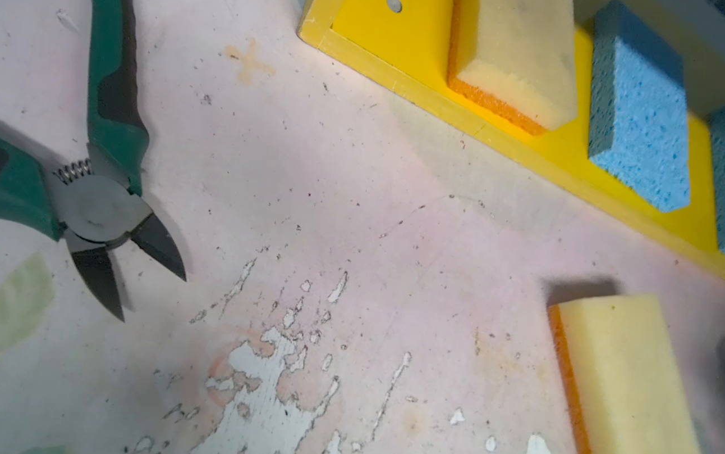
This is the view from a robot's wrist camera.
1. Camera-wise, the spot at pixel (357, 27) or the spot at pixel (175, 392), which is closer?
spot at pixel (175, 392)
2. Camera-wise, the spot at pixel (523, 320) or the spot at pixel (391, 353), which is closer?
spot at pixel (391, 353)
3. Camera-wise, the spot at pixel (244, 298) or the spot at pixel (403, 374), which is closer?
spot at pixel (244, 298)
4. Guess how far the spot at pixel (560, 207) is from the lens. Measure in centimeters. Leave out the unit.
27.0
